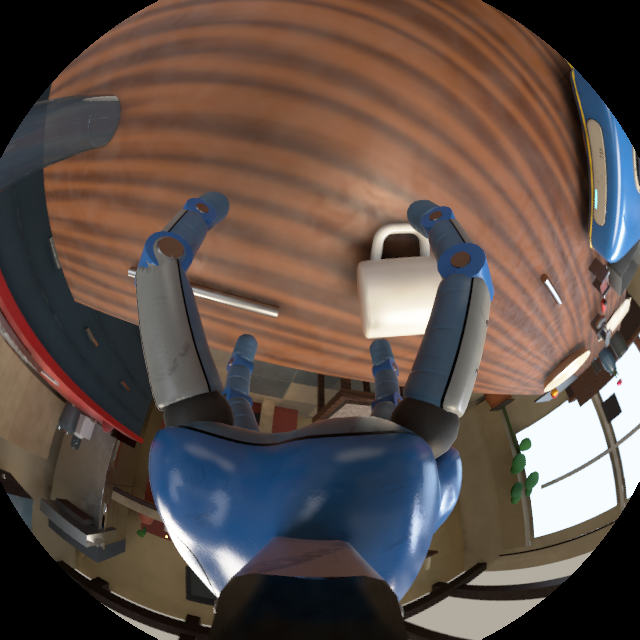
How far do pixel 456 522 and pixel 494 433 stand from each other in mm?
1715

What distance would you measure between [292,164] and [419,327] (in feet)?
0.631

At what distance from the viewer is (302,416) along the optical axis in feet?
8.735

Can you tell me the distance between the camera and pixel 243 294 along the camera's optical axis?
265 mm

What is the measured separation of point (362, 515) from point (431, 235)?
0.300 ft

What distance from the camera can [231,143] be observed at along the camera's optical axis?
5.49 inches

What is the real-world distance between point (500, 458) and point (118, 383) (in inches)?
165.75

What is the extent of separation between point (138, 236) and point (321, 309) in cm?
26.9

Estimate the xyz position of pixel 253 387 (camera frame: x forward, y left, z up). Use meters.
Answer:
(2.101, 0.692, -0.703)

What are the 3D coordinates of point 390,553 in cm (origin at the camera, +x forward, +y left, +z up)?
(1.6, -1.0, -3.3)

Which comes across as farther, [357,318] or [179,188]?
[357,318]

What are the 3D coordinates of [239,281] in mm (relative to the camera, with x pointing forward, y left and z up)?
(251, 99, 48)

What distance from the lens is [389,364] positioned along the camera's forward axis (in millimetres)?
152

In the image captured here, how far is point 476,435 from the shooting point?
2.546m

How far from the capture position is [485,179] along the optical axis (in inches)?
5.86

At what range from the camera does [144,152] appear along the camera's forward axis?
12.4 centimetres

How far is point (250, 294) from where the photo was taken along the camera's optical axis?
0.266 m

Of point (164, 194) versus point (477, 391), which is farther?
point (477, 391)

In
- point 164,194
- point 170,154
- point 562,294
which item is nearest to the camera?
point 170,154

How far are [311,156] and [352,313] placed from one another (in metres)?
0.199

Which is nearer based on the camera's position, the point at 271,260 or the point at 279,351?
the point at 271,260

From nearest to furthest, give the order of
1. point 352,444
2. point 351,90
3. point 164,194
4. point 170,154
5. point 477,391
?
point 352,444 → point 351,90 → point 170,154 → point 164,194 → point 477,391

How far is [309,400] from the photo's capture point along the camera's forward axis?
7.507ft
